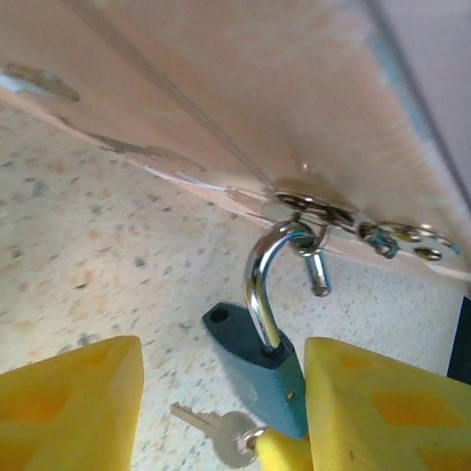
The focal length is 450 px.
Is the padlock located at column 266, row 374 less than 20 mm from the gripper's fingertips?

Yes.

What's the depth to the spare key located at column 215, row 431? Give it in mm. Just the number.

122

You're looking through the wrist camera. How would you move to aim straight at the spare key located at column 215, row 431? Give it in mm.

left: 1 / down: 41

